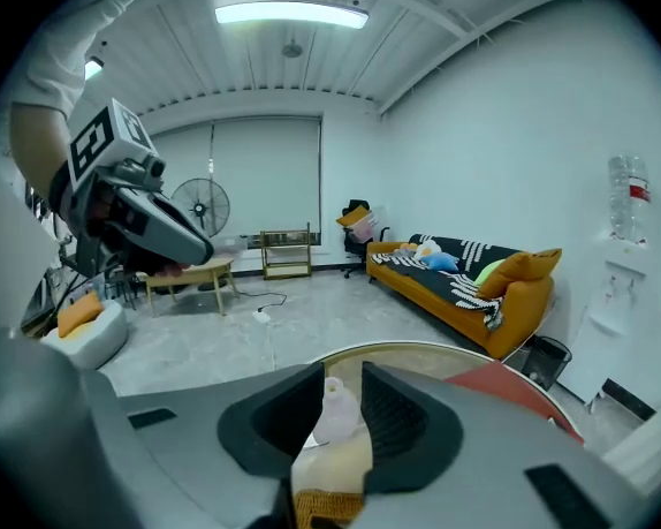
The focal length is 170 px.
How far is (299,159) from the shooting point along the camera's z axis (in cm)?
254.0

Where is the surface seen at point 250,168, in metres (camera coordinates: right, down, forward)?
(-1.254, -1.481, 2.421)

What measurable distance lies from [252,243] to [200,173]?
143.0 cm

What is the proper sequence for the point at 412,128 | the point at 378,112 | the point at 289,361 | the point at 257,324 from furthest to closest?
the point at 378,112
the point at 412,128
the point at 257,324
the point at 289,361

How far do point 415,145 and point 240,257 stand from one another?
9.904 feet

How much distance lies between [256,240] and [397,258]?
2.126m

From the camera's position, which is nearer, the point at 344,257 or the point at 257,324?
the point at 257,324

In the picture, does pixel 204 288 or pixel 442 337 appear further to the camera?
pixel 204 288

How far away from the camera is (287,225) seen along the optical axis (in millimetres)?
2716

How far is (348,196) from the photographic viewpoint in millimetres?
2657

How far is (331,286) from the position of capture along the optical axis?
2122mm

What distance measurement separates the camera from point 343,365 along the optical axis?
362 millimetres

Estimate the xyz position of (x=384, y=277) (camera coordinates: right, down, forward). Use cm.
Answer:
(54.1, 12.7, 169.7)

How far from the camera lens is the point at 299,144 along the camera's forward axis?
2488 millimetres

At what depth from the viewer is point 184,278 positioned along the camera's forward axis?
4.243 feet

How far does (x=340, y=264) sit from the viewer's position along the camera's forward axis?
112.92 inches

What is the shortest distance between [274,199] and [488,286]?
2786 mm

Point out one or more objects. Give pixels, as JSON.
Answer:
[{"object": "container", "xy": [340, 415]}]
